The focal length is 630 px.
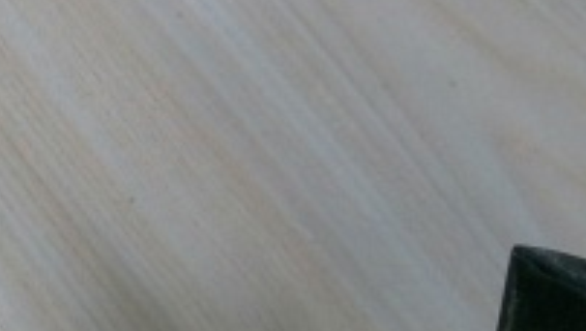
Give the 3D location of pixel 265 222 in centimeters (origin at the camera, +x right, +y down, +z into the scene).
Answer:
(-0.7, 1.3, 14.7)

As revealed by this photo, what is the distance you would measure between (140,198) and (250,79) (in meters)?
0.039

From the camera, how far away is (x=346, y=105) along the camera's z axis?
15.8 centimetres

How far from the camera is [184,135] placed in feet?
0.488

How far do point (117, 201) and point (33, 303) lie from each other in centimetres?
3.0

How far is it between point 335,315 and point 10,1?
0.108 meters

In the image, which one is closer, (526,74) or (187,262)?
(187,262)

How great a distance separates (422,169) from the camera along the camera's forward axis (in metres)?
0.157

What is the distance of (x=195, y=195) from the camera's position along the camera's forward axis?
0.146 metres

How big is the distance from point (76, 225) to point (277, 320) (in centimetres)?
5.1

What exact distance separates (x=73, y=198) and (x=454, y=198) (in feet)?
0.291

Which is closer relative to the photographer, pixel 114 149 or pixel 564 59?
pixel 114 149

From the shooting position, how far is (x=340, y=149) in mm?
155

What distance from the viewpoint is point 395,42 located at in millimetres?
164

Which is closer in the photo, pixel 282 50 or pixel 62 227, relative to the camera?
pixel 62 227

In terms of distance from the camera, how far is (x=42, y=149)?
0.142 m

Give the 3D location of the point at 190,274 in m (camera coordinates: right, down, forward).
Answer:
(-0.023, 0.025, 0.141)

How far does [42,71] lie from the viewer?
147 mm

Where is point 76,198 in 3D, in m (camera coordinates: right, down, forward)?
(-0.050, 0.007, 0.140)

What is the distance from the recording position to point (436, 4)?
168mm
